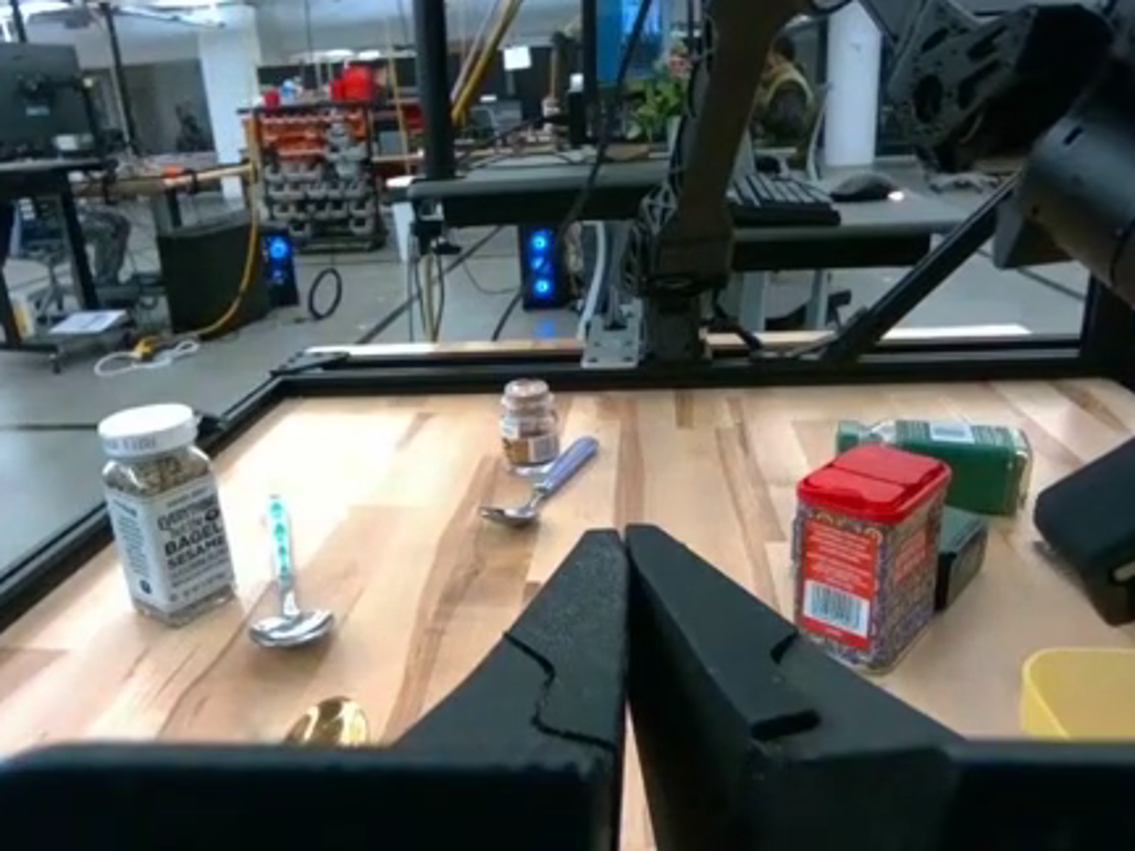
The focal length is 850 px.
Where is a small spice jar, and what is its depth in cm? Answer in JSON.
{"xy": [156, 474], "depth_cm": 42.5}
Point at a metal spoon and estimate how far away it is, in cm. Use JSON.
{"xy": [508, 513], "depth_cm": 52.1}
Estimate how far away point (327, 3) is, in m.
4.754
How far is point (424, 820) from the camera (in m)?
0.036
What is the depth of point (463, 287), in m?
4.096
